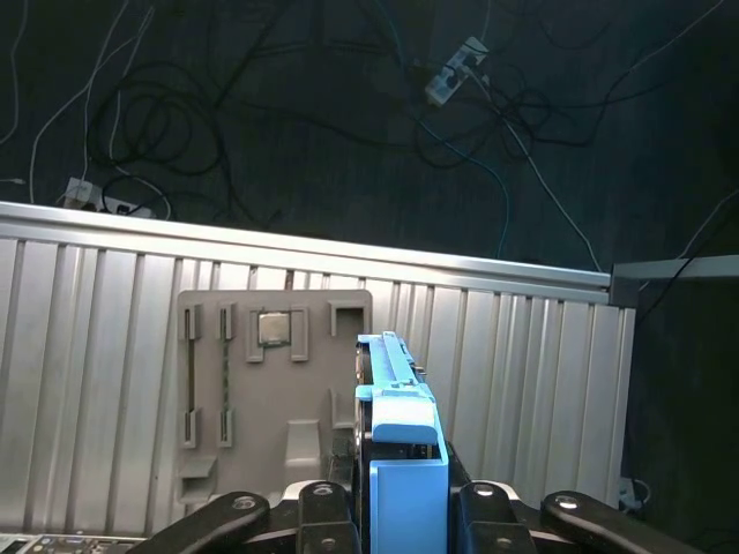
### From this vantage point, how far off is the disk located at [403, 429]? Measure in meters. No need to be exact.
0.12 m

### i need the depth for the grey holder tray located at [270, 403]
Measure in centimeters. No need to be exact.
49 cm

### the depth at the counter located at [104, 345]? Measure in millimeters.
479 mm

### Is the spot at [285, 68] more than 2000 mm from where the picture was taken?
no

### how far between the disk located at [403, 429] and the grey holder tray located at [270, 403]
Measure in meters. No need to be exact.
0.40 m

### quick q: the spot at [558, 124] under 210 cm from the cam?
yes

